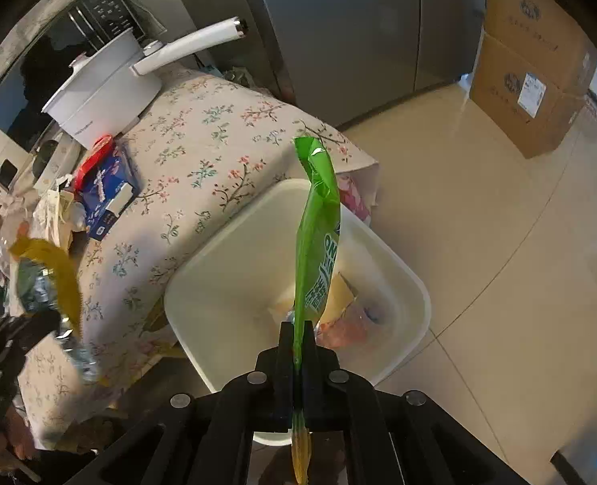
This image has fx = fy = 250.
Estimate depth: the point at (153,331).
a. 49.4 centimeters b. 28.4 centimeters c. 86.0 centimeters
b
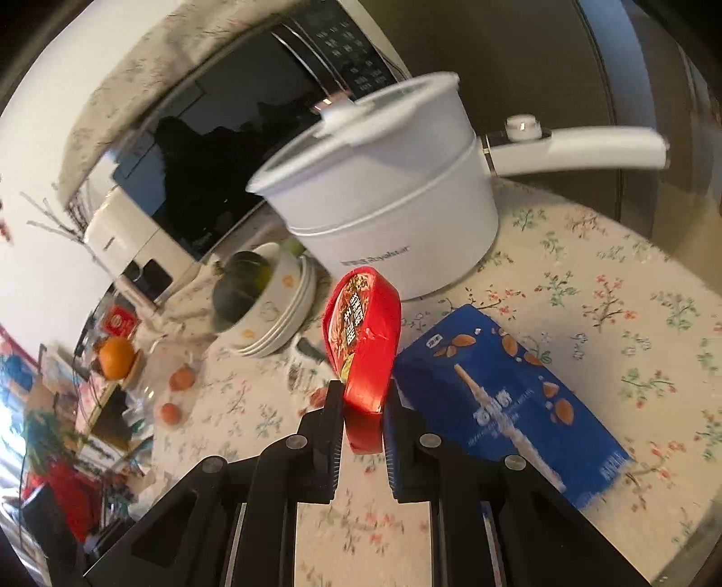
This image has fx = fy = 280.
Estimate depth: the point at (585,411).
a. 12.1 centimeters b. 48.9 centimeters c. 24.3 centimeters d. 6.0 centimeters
a
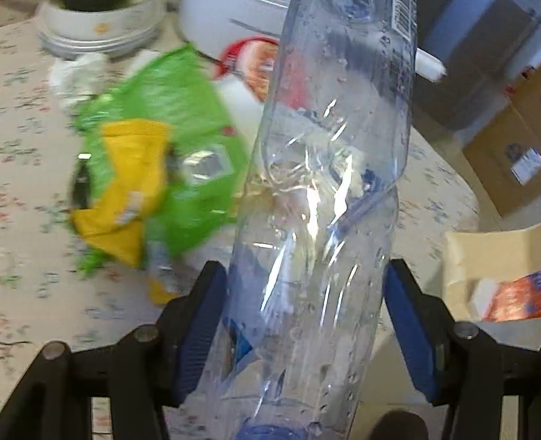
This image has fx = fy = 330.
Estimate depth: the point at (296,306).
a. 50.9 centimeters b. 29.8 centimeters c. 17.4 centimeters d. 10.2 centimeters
d
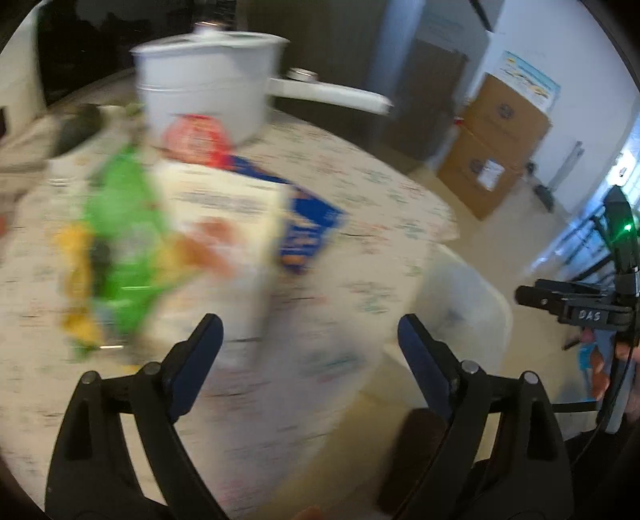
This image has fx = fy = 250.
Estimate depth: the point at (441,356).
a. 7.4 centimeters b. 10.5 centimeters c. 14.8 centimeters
a
